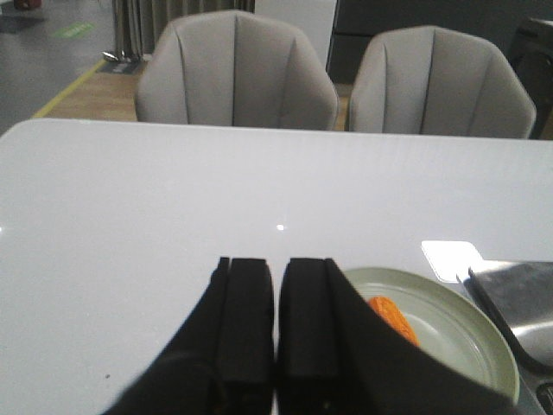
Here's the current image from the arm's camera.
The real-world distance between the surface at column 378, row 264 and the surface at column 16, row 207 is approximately 47.8 cm.
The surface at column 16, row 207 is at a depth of 56.8 cm.
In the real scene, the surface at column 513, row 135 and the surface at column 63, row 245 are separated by 106.2 cm, point to point.
